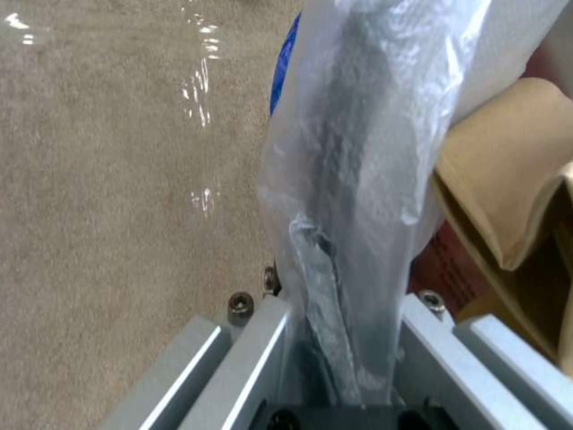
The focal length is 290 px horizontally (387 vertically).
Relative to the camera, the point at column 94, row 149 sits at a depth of 0.362 metres.
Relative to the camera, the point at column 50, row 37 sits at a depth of 0.368 metres.
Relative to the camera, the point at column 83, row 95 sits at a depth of 0.369 metres.
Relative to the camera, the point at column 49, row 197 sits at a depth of 0.336 metres.
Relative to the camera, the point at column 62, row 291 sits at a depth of 0.324 metres.
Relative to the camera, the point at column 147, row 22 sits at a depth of 0.415 metres.
